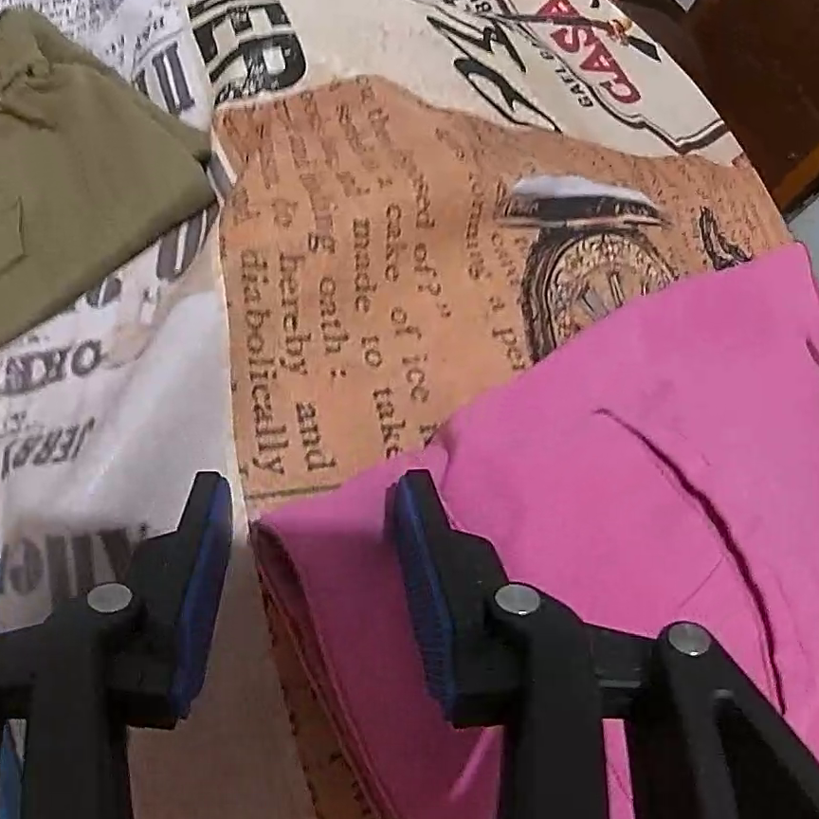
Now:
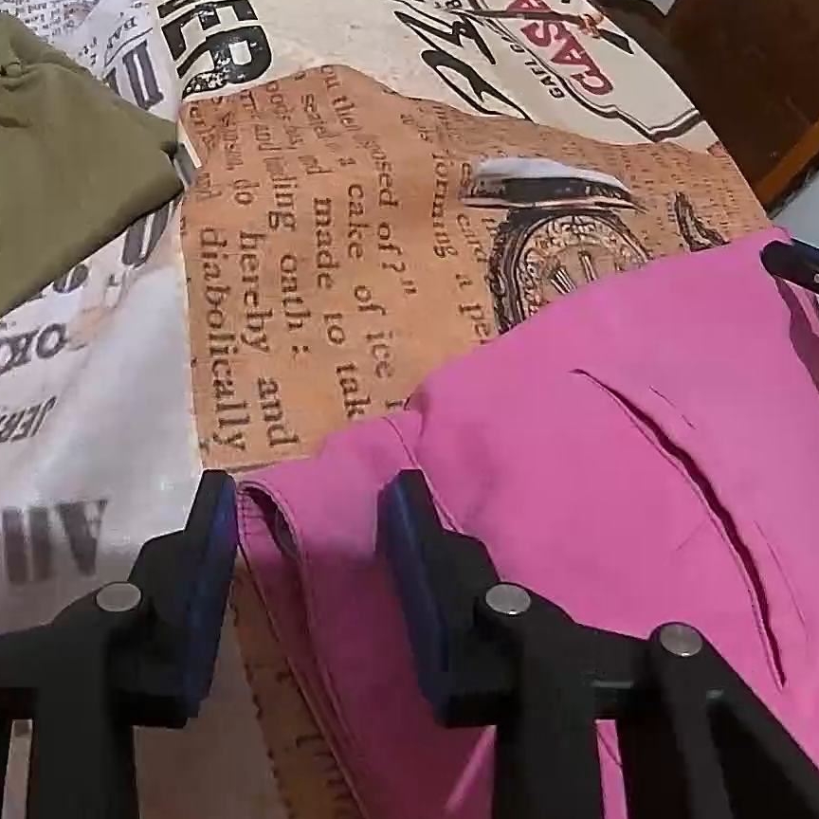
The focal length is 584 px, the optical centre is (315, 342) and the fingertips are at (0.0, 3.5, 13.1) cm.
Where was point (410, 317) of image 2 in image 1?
[445, 340]
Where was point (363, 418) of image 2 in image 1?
[398, 442]
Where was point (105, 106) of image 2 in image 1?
[135, 110]
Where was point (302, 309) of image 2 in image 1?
[340, 333]
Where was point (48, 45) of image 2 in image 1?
[75, 44]
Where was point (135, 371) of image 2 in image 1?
[174, 394]
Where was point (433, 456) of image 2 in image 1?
[462, 485]
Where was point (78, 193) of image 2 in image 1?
[107, 200]
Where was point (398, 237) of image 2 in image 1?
[434, 258]
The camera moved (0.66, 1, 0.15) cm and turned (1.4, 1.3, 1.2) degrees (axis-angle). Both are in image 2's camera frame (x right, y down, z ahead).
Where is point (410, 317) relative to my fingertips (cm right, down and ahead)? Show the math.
Match in image 1: (445, 340)
Lens distortion: small
Without the rotation = (445, 340) rotated by (-1.4, -1.3, -1.2) degrees = (431, 352)
Shift in y = 352 - 317 = 35 px
Pixels from centre = 352 - 342 = 10 px
Depth = (focal length * move down - pixels from centre * move ahead) / shift = (584 * 1 - 10 * 0.15) / 35 = (584 - 1.5) / 35 = 582.5 / 35 = 16.6 cm
Right of the camera = (x - centre x) * depth / focal length = (410 - 315) * 16.6 / 584 = 2.7 cm
Down from the camera = (y - centre y) * depth / focal length = (317 - 342) * 16.6 / 584 = -0.7 cm
Offset = (right, down, depth) - fingertips = (2.7, -0.7, 16.6) - (0.0, 3.5, 13.1) = (2.7, -4.2, 3.5) cm
Between the fingers? no
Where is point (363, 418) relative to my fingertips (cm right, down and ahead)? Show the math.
Match in image 1: (398, 442)
Lens distortion: small
Without the rotation = (398, 442) rotated by (-1.4, -1.3, -1.2) degrees = (387, 455)
Shift in y = 455 - 418 = 37 px
Pixels from centre = 455 - 342 = 113 px
Depth = (focal length * move down - pixels from centre * move ahead) / shift = (584 * 1 - 113 * 0.15) / 37 = (584 - 16.95) / 37 = 567.05 / 37 = 15.3 cm
Right of the camera = (x - centre x) * depth / focal length = (363 - 315) * 15.3 / 584 = 1.3 cm
Down from the camera = (y - centre y) * depth / focal length = (418 - 342) * 15.3 / 584 = 2.0 cm
Offset = (right, down, depth) - fingertips = (1.3, 2.0, 15.3) - (0.0, 3.5, 13.1) = (1.3, -1.5, 2.2) cm
Between the fingers? no
